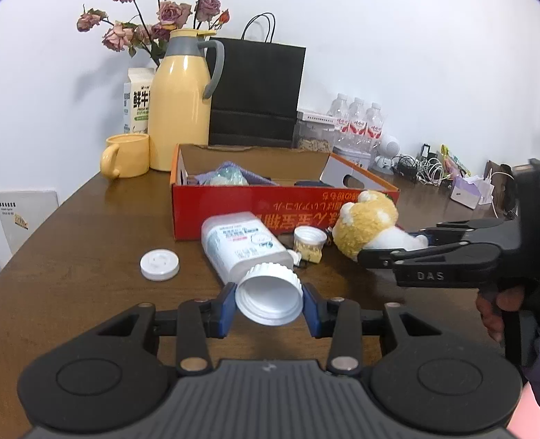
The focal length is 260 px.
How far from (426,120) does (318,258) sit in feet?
2.862

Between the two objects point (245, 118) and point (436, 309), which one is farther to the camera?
point (245, 118)

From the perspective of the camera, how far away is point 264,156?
20.00 inches

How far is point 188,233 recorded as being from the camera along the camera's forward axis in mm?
290

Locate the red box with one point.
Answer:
[257,211]

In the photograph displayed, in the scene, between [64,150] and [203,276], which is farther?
[64,150]

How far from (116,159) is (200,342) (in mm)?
483

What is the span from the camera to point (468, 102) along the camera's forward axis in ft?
2.574

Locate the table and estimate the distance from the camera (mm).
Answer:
[81, 257], 233 mm

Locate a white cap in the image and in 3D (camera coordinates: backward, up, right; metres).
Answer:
[268,295], at (-0.148, -0.045, -0.001)

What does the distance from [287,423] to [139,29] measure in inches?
29.56

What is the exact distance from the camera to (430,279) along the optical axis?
0.520ft

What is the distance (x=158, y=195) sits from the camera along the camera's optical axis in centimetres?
40.3

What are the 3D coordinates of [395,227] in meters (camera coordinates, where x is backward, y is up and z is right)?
(-0.251, -0.008, 0.132)

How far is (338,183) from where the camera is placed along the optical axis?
513mm

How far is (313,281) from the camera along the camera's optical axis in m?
0.262

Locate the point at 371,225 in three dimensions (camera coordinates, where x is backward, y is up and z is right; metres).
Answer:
(-0.250, -0.006, 0.104)

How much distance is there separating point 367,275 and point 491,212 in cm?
78.2

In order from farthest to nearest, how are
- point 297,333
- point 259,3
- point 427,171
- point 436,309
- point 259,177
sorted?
point 427,171
point 259,3
point 259,177
point 436,309
point 297,333

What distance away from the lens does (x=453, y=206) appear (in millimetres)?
619
